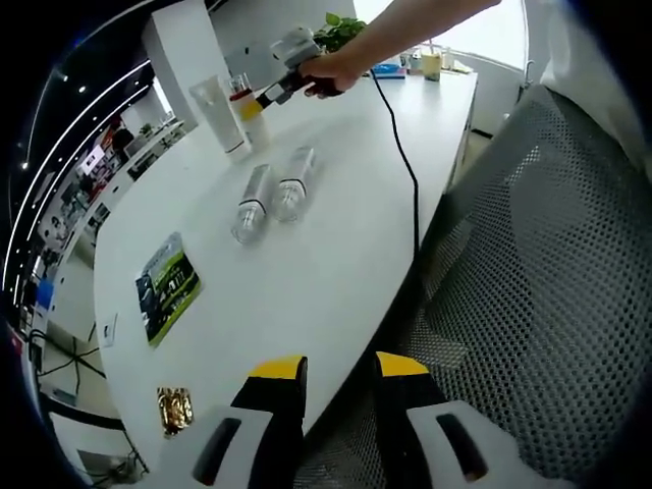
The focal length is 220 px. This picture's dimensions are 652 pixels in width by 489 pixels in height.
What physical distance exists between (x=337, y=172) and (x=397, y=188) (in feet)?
0.274

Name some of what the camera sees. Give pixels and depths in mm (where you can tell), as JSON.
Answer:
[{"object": "white tube", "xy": [220, 117], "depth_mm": 263}, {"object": "gold packet", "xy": [174, 409]}, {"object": "pump bottle", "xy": [255, 131], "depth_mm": 318}, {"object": "green packet", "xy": [167, 286], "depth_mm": 213}, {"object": "table", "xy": [306, 275], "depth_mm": 189}, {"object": "grey mesh chair", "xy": [540, 285]}]

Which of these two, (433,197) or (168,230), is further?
(168,230)

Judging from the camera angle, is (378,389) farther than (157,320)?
No

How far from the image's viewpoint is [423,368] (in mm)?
89

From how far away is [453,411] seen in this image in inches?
2.12

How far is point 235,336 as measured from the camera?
0.547 feet

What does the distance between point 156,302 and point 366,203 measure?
29.0 centimetres

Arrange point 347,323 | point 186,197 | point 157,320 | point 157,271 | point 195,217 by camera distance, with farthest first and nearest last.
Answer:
point 186,197 > point 195,217 > point 157,271 > point 157,320 > point 347,323

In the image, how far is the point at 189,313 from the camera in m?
0.187

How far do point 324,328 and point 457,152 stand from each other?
1.007 ft

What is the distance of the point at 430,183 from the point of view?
0.227 m

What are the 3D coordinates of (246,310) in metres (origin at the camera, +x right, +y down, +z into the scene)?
(-0.081, 0.047, 0.180)

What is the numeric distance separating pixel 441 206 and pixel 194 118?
2.806 metres

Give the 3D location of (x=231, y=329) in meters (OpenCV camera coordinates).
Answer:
(-0.094, 0.064, 0.171)

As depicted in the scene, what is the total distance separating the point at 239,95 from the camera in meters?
0.269

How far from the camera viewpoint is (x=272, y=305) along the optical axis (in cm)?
17.9

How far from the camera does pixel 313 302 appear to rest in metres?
0.174
